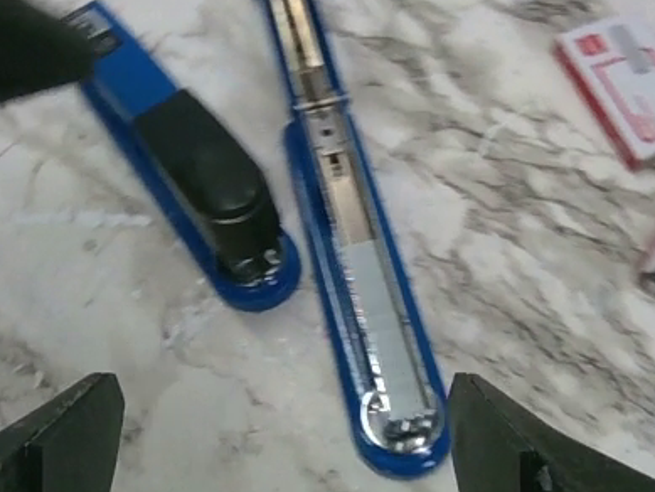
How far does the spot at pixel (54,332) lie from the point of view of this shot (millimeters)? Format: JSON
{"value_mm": 285}
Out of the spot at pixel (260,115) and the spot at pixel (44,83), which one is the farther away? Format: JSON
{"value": "spot at pixel (260,115)"}
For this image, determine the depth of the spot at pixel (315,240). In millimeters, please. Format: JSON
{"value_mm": 291}
